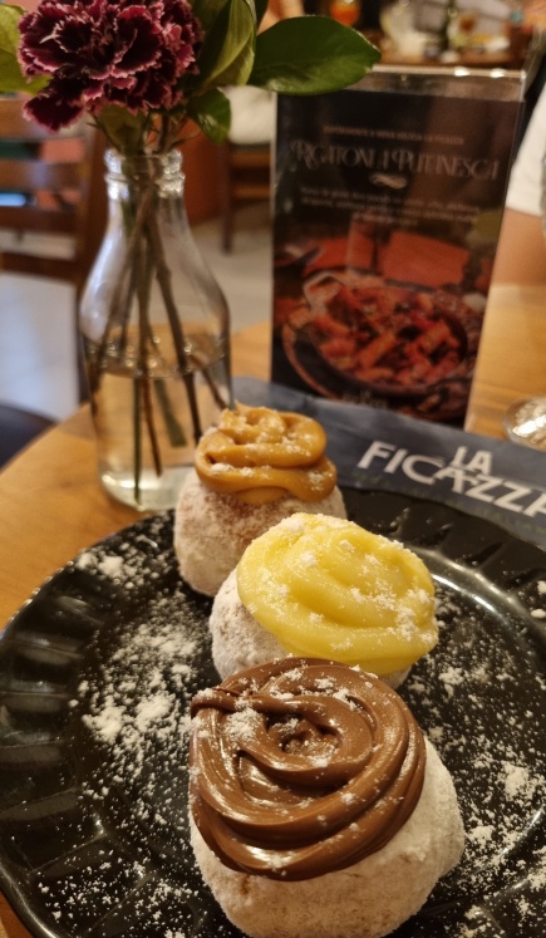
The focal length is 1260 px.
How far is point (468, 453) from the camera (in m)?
0.693
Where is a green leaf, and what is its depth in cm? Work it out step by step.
Pixel: (310, 57)
Edge pixels: (255, 60), (379, 52)
Size in the image = √((379 − 255)² + (60 − 52)²) = 124 px
Actual size ≈ 5.7 cm
Depth = focal length × actual size ÷ size in the image = 1260 × 5.7 ÷ 124 = 57.9 cm
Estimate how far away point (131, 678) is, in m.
0.552
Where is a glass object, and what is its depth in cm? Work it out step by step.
Pixel: (151, 335)
Edge pixels: (148, 157), (153, 509)
Size in the image = √((153 − 148)² + (509 − 157)²) = 352 px
Actual size ≈ 17.8 cm
Depth = focal length × actual size ÷ size in the image = 1260 × 17.8 ÷ 352 = 63.7 cm
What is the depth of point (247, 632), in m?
0.531
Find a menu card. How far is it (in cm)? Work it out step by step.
Pixel: (389, 235)
Edge pixels: (359, 401), (419, 69)
Size in the image = √((419 − 359)² + (401 − 69)²) = 337 px
Actual size ≈ 18.5 cm
Depth = focal length × actual size ÷ size in the image = 1260 × 18.5 ÷ 337 = 69.2 cm
